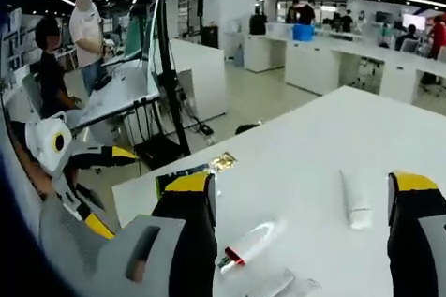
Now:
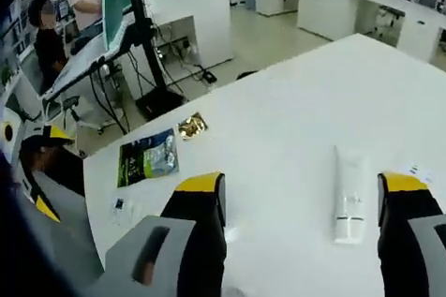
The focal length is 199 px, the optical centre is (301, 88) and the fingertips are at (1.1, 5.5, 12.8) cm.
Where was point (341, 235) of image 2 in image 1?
[356, 223]
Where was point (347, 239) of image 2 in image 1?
[360, 224]
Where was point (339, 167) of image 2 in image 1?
[346, 183]
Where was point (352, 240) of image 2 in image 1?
[365, 224]
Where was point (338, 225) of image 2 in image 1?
[353, 215]
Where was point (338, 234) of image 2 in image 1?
[354, 222]
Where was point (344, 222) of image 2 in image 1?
[358, 213]
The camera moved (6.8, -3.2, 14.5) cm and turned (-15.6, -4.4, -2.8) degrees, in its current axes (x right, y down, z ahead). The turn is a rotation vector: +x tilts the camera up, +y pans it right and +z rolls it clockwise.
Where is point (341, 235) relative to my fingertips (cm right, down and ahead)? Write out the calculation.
Same point in image 1: (356, 223)
Lens distortion: significant, but it mostly cancels in the depth
Without the rotation = (356, 223) rotated by (15.6, 4.4, 2.8) degrees = (360, 159)
Disparity in y = 159 - 235 = -76 px
Pixels from centre = 159 - 88 = 71 px
Depth = (focal length * move down - pixels from centre * move ahead) / disparity = (199 * (-3.2) - 71 * 14.5) / (-76) = (-636.8 - 1029.5) / (-76) = -1666.3 / (-76) = 21.9 cm
Right of the camera ≈ 5.7 cm
Down from the camera ≈ 20.7 cm
Offset = (right, down, depth) - fingertips = (5.7, 20.7, 21.9) - (1.1, 5.5, 12.8) = (4.6, 15.2, 9.1) cm
Between the fingers? no
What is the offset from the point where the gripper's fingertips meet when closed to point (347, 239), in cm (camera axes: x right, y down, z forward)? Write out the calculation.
Same point in image 1: (360, 224)
Lens distortion: significant, but it mostly cancels in the depth
Without the rotation = (360, 224) rotated by (15.6, 4.4, 2.8) degrees = (363, 160)
Disparity in y = 160 - 239 = -79 px
Pixels from centre = 160 - 88 = 72 px
Depth = (focal length * move down - pixels from centre * move ahead) / disparity = (199 * (-3.2) - 72 * 14.5) / (-79) = (-636.8 - 1044) / (-79) = -1680.8 / (-79) = 21.3 cm
Right of the camera ≈ 6.4 cm
Down from the camera ≈ 21.1 cm
Offset = (right, down, depth) - fingertips = (6.4, 21.1, 21.3) - (1.1, 5.5, 12.8) = (5.3, 15.6, 8.5) cm
Between the fingers? no
